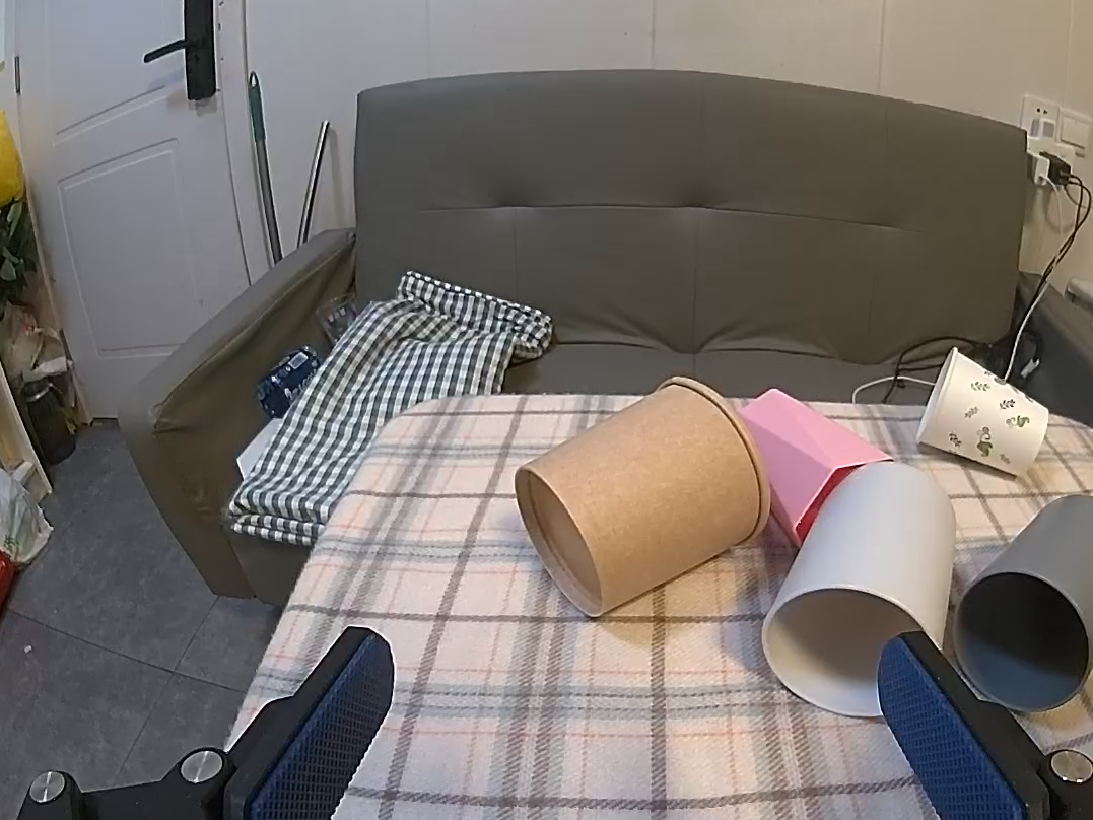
Looking at the picture, what's the actual width of the brown paper cup at [647, 492]? -> Approx. 7.7 cm
Okay, the leaf-print paper cup at [981, 425] versus the white cup at [869, 579]: which one's closer to the camera? -> The white cup
For my depth test, please say which of the grey sofa at [688, 234] and the plaid-covered table at [554, 782] is the farther object. -> The grey sofa
The brown paper cup at [647, 492] — how long is it? -> Approx. 10.8 cm
What is the depth value of the pink faceted cup at [805, 456]? -> Approx. 29.7 cm
Tell me the distance from the viewpoint to the checked cloth at [394, 376]. -> Approx. 77.6 cm
